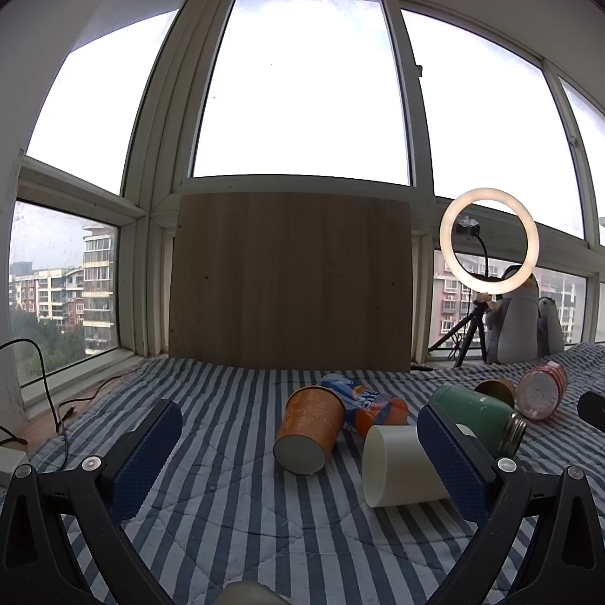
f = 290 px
**Question:** the orange paper cup at column 315, row 412, width
**Answer:** 5.6 centimetres

**Question:** The orange paper cup at column 315, row 412 — depth?
**Answer:** 27.8 centimetres

